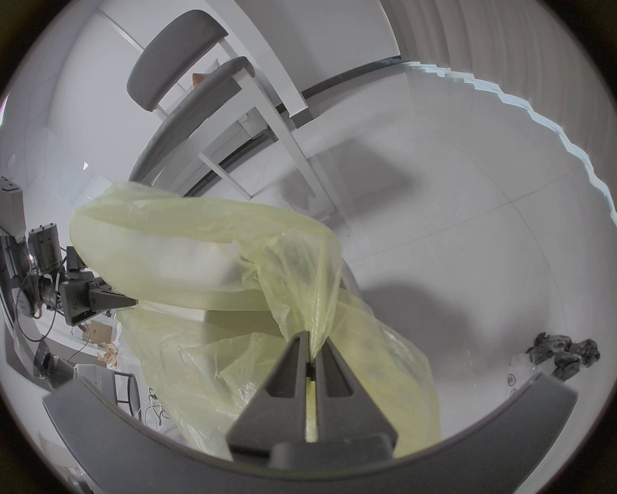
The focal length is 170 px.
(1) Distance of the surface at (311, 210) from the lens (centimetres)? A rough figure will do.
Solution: 55 cm
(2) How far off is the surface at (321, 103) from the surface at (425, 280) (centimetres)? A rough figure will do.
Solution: 145 cm
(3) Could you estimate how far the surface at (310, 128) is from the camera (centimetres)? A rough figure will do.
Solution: 89 cm
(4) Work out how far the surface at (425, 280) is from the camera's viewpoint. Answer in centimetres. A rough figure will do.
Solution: 30 cm
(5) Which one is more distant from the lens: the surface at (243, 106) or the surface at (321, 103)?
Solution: the surface at (321, 103)
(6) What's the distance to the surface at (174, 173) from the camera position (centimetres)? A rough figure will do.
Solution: 29 cm
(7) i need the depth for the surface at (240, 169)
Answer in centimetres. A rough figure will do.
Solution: 111 cm
